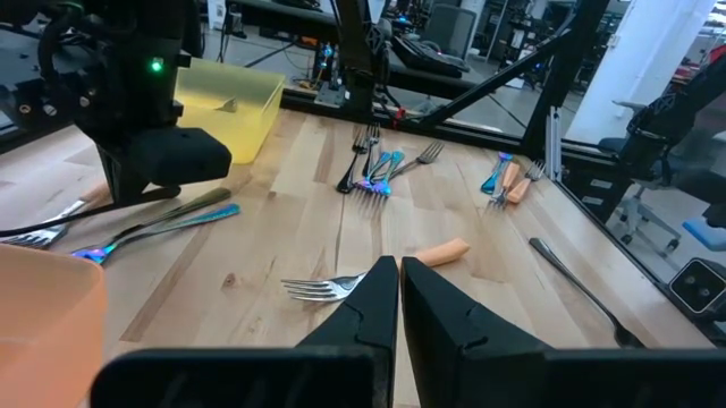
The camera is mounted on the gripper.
**Fingertips to the orange-handled fork at x=437, y=252, what's the distance?
A. 55.7 cm
B. 26.7 cm**
B

